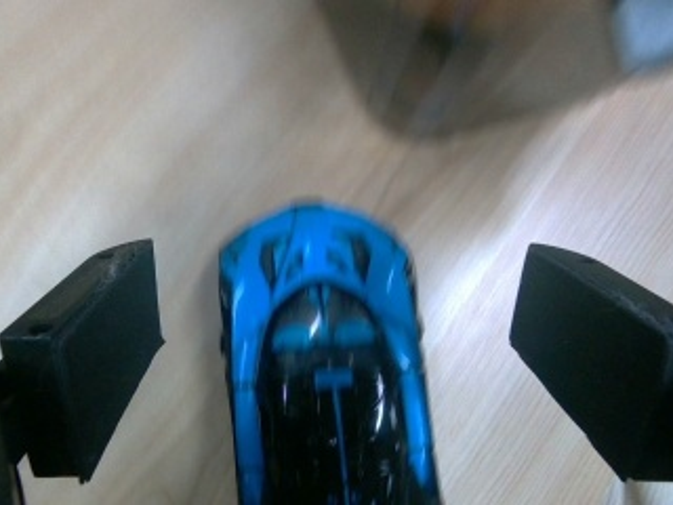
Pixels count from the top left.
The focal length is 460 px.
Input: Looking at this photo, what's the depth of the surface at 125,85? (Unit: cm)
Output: 18.6
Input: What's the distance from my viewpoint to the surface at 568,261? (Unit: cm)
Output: 9.2
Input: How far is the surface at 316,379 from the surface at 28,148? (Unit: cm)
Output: 14.8
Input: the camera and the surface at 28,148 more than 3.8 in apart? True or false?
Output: True
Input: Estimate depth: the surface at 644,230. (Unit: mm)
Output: 200
